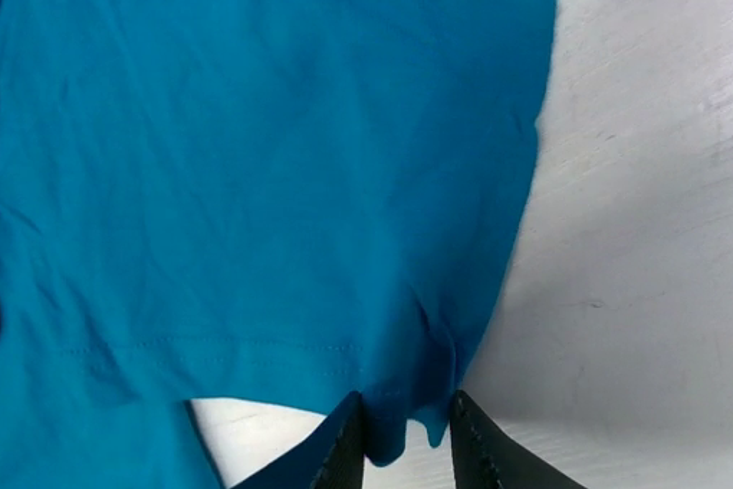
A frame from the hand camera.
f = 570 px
For alignment with the cloth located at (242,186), would you move the gripper left or right?
A. left
B. right
A

How far does the hand have to reach forward to get level with the cloth?
A. 0.031 m
B. 0.065 m
C. 0.139 m
A

